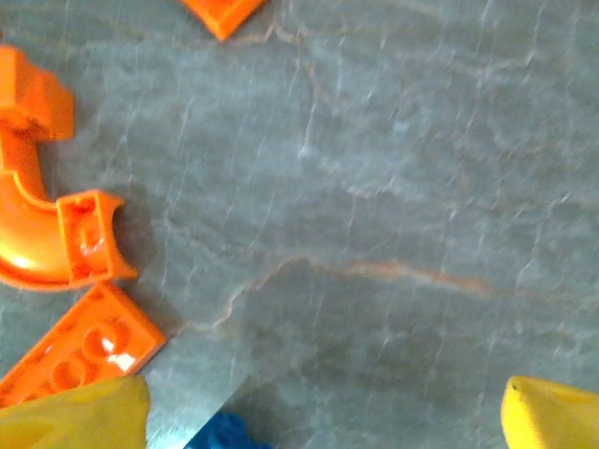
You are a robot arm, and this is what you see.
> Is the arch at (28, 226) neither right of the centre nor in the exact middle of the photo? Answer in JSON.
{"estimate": "yes"}
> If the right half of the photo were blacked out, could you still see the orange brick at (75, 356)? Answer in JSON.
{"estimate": "yes"}
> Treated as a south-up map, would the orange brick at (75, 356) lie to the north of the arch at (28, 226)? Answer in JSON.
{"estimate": "yes"}
